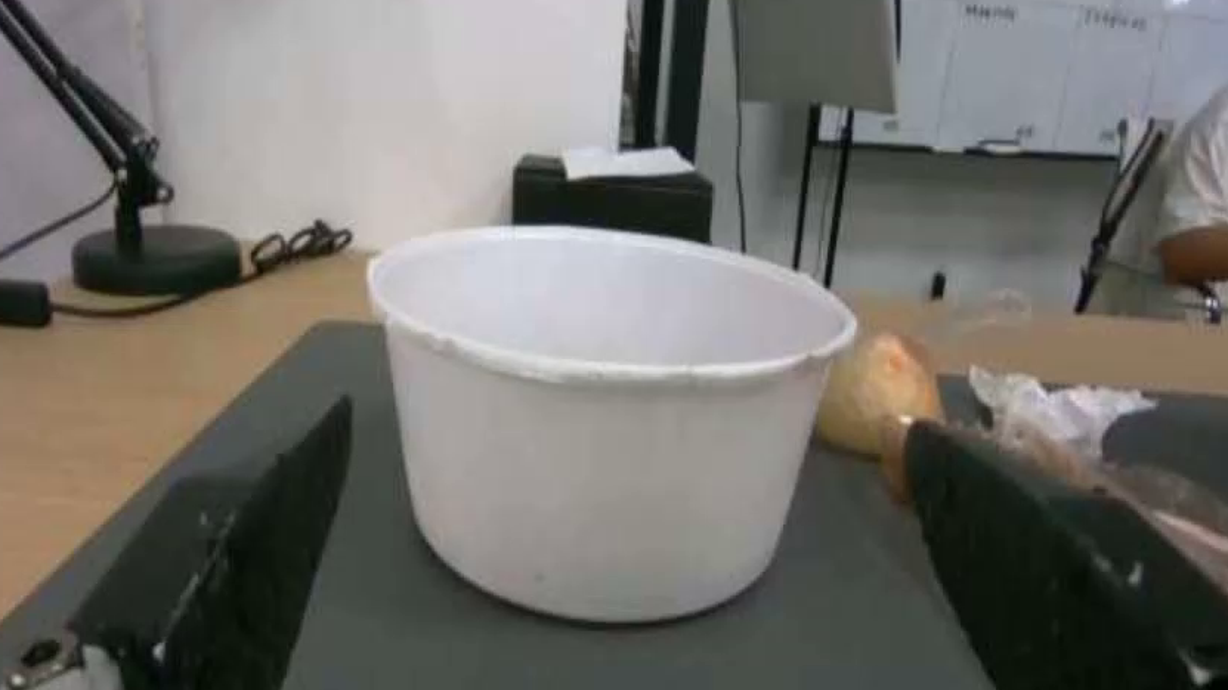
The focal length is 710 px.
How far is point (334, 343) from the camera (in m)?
0.54
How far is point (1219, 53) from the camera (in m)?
2.45
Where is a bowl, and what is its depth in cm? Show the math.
Position in the image: (602, 529)
Opposite edges: (393, 395), (804, 456)
Span in pixels = sqrt((804 - 393)^2 + (456 - 395)^2) = 416 px
Physical span ≈ 16.7 cm
Distance = focal length * physical span / span in pixels = 710 * 16.7 / 416 = 28.5 cm
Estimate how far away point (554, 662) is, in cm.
26.5
